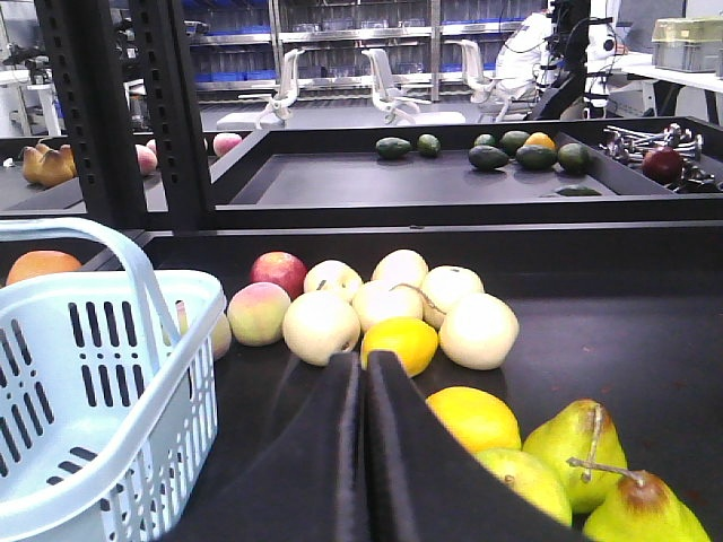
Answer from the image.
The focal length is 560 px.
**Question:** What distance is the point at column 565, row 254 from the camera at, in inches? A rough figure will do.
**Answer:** ~32 inches

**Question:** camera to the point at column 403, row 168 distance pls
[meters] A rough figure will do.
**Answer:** ~1.39 meters

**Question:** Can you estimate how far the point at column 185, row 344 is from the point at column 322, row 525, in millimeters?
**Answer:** ~345 millimeters

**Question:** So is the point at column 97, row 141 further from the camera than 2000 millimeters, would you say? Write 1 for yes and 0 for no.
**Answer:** 0

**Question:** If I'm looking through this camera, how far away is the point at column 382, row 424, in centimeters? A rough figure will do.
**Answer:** ~9 centimeters

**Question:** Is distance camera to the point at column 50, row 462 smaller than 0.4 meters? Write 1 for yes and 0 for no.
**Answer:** 0

